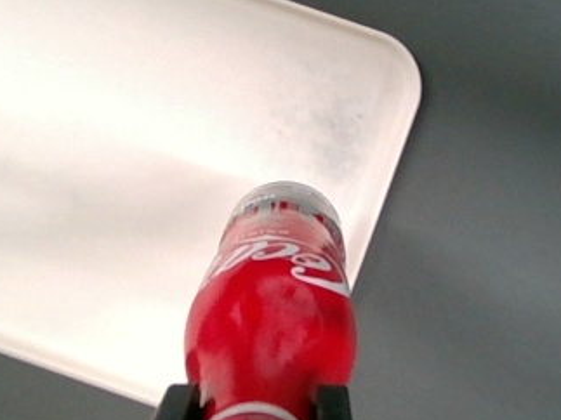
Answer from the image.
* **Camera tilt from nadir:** 9°
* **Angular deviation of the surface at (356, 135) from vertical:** 89°
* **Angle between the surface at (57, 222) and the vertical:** 90°
